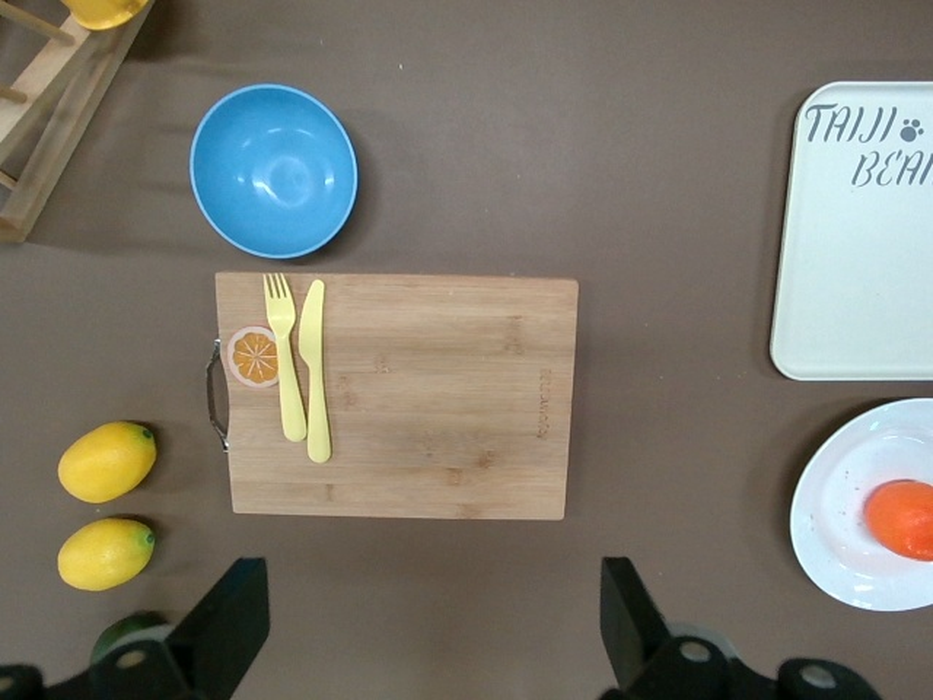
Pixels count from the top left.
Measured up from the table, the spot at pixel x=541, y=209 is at 0 millimetres.
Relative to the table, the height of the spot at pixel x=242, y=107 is 40 millimetres.
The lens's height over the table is 523 millimetres.
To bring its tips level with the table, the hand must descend 375 millimetres.
